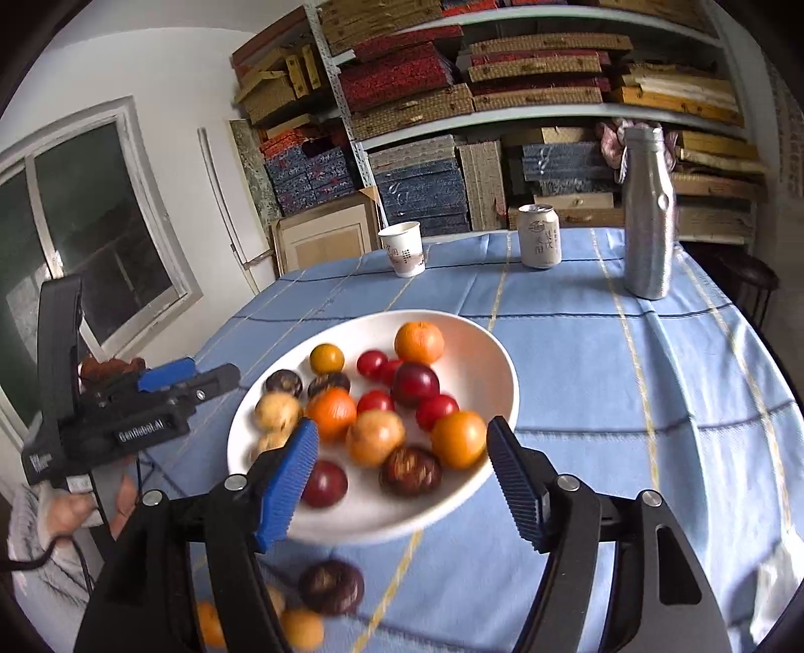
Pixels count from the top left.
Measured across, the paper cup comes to 6.1 cm.
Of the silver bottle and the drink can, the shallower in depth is the silver bottle.
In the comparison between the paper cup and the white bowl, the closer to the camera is the white bowl.
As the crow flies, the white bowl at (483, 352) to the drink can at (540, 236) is 23.7 cm.
